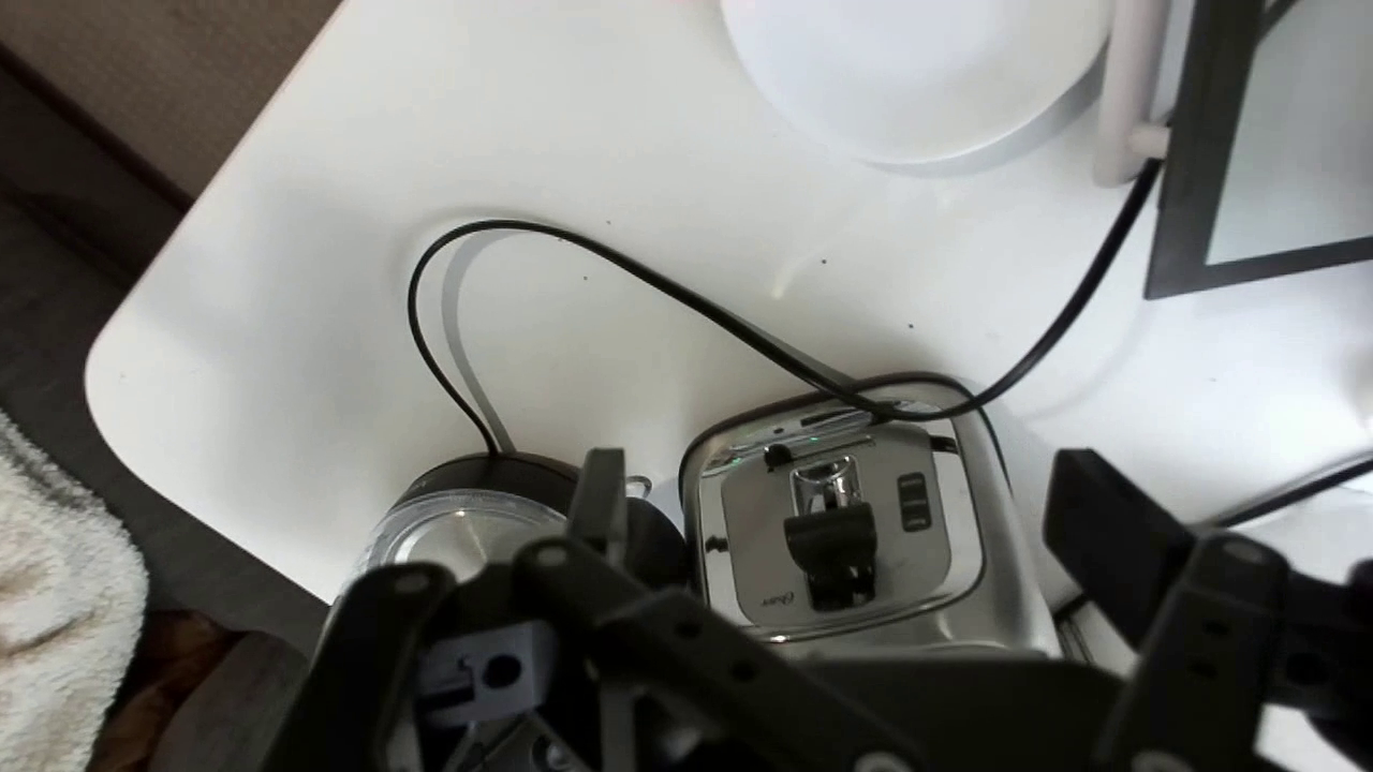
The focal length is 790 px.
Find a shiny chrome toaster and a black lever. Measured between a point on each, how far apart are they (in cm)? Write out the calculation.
Shiny chrome toaster: pixel (1009, 559), depth: about 32.7 cm
Black lever: pixel (831, 548), depth: about 32.8 cm
Gap in the image plane: about 7.4 cm
Depth gap = 32.8 - 32.7 = 0.1 cm
Distance = sqrt(gap in the image plane^2 + depth gap^2) = sqrt(7.4^2 + 0.1^2) = 7.4 cm
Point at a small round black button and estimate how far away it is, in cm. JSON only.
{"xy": [778, 458], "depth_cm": 40.9}
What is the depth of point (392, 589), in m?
0.105
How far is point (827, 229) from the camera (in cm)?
40.1
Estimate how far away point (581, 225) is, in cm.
41.0
